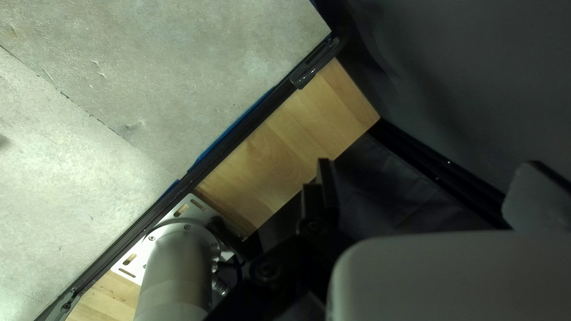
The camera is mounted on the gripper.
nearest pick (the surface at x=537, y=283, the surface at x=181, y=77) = surface at x=537, y=283
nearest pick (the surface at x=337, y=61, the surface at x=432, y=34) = surface at x=432, y=34
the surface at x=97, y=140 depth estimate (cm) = 42.8
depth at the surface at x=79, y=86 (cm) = 39.7
